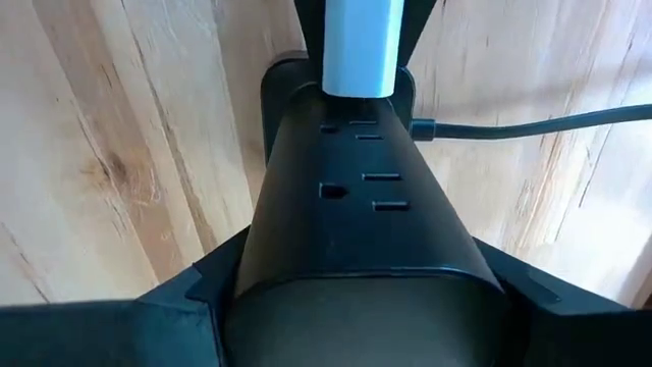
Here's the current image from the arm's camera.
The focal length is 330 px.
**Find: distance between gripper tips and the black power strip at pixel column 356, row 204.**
roughly 1.6 in

